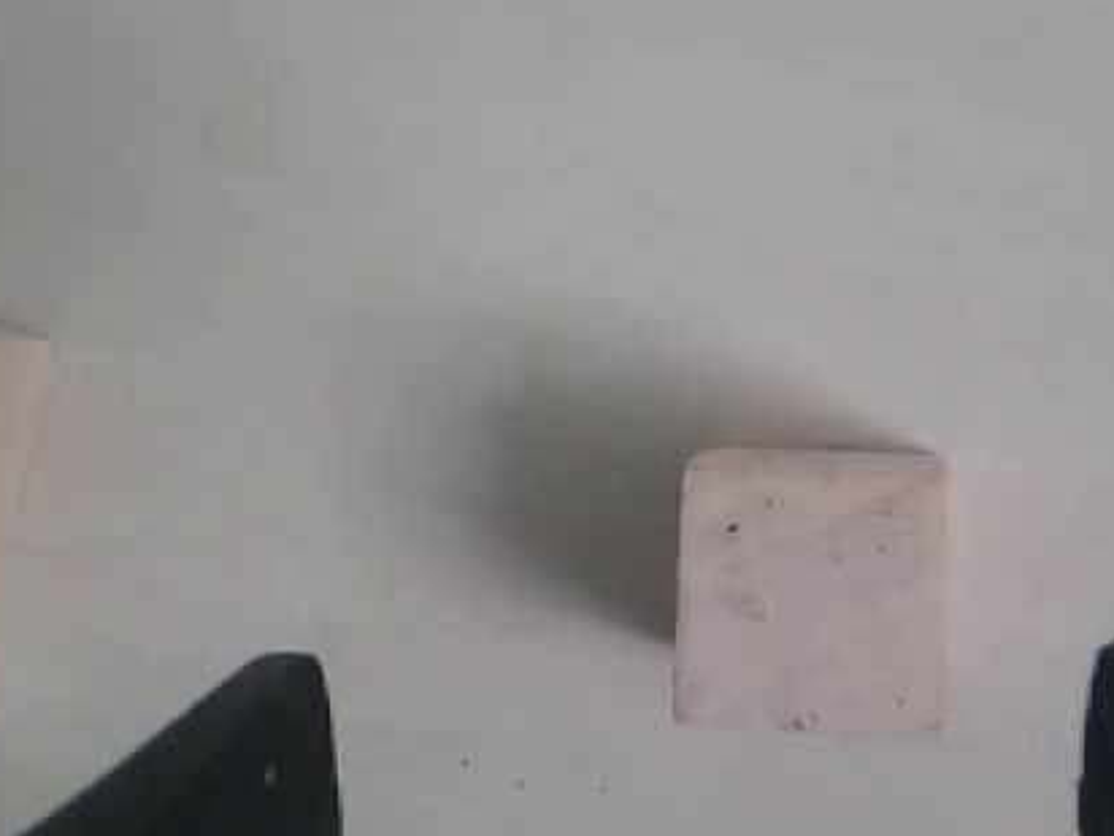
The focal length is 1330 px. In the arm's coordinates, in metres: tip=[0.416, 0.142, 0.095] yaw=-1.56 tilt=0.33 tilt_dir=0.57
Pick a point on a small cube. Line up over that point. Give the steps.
Small cube: pixel (815, 631)
Spot straight below the gripper: (789, 565)
Gap right in the image ≈ 0.004 m
Gap up in the image ≈ -0.009 m
Image right, in the arm's axes = (cos(yaw), sin(yaw)) = (cos(-1.56), sin(-1.56)) = (0.011, -1.000)
Image up, in the arm's axes = (-sin(yaw), cos(yaw)) = (1.000, 0.011)
Move = gap right × image right + gap up × image up = 0.004 × (0.011, -1.000) + (-0.009) × (1.000, 0.011) = (-0.009, -0.004) m
New position = tip + move = (0.416, 0.142) + (-0.009, -0.004) = (0.407, 0.138) m
Distance to move = √((-0.009)² + (-0.004)²) = 0.010 m
Lined up already (within 0.02 m)? 0.010 < 0.02, so yes
